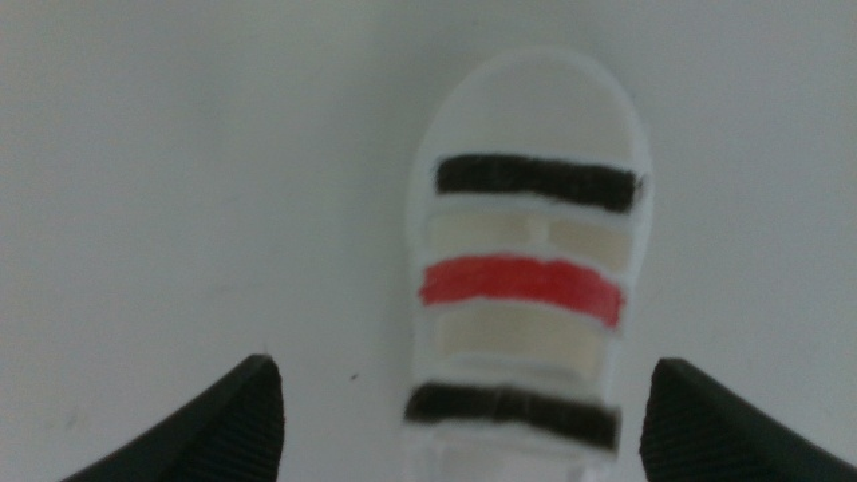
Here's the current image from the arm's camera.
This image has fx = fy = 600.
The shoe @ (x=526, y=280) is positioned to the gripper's right.
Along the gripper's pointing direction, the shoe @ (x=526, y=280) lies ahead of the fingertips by 1 centimetre.
